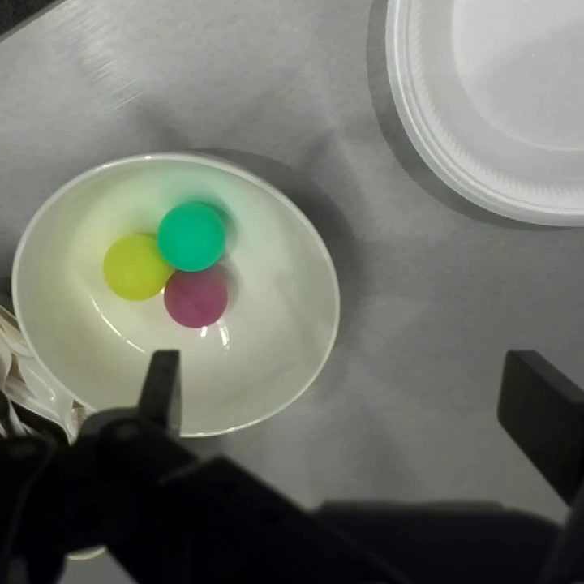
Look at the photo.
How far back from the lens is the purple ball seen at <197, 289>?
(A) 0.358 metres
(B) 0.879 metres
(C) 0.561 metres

A

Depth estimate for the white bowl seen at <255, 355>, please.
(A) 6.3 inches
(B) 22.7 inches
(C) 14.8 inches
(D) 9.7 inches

C

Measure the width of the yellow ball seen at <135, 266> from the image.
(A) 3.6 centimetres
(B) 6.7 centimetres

A

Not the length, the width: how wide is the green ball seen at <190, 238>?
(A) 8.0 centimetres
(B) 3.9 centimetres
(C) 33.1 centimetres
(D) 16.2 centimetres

B

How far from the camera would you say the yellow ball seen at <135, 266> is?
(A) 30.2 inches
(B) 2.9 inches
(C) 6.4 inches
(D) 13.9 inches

D

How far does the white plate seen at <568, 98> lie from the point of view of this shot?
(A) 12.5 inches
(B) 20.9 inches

A

